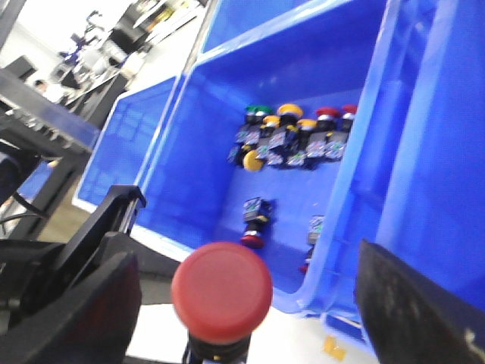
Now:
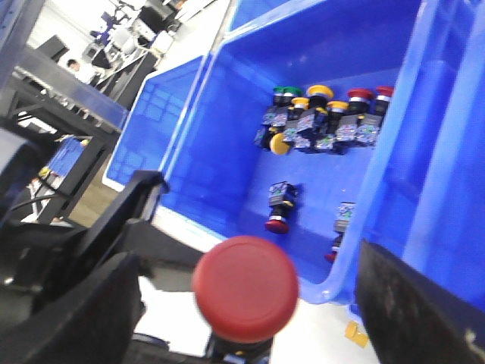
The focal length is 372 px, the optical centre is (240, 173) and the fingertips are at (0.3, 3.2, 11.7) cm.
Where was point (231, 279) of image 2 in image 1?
[210, 281]
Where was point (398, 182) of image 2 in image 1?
[364, 193]
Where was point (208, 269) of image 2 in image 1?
[189, 273]
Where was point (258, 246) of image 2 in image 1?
[234, 252]
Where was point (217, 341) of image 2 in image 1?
[193, 348]
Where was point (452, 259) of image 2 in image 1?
[416, 264]
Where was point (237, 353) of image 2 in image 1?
[214, 357]
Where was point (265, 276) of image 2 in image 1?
[242, 277]
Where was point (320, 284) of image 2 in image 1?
[294, 294]
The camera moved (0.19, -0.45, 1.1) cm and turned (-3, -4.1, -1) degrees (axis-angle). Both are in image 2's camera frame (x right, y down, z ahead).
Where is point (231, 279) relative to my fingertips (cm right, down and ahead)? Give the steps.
Match in image 1: (210, 281)
Lens distortion: small
With the camera's turn undone = (210, 281) rotated by (3, 4.1, 1) degrees = (235, 260)
Shift in y = 260 - 279 = -19 px
Pixels from centre = 260 - 173 = 87 px
Depth = (focal length * move down - pixels from centre * move ahead) / shift = (372 * (-0.45) - 87 * 1.1) / (-19) = (-167.4 - 95.7) / (-19) = -263.1 / (-19) = 13.8 cm
Right of the camera = (x - centre x) * depth / focal length = (231 - 240) * 13.8 / 372 = -0.3 cm
Down from the camera = (y - centre y) * depth / focal length = (279 - 173) * 13.8 / 372 = 3.9 cm
Offset = (right, down, depth) - fingertips = (-0.3, 3.9, 13.8) - (0.3, 3.2, 11.7) = (-0.6, 0.7, 2.1) cm
Between the fingers? no
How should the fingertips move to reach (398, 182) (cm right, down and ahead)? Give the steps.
Match in image 1: (364, 193)
Lens distortion: small
With the camera's turn undone = (364, 193) rotated by (3, 4.1, 1) degrees = (394, 176)
Shift in y = 176 - 182 = -6 px, too small to triangulate
Depth by eye ~ 28.7 cm
Right of the camera = (x - centre x) * depth / focal length = (398 - 240) * 28.7 / 372 = 12.2 cm
Down from the camera = (y - centre y) * depth / focal length = (182 - 173) * 28.7 / 372 = 0.7 cm
Offset = (right, down, depth) - fingertips = (12.2, 0.7, 28.7) - (0.3, 3.2, 11.7) = (11.9, -2.5, 17.0) cm
Between the fingers? no
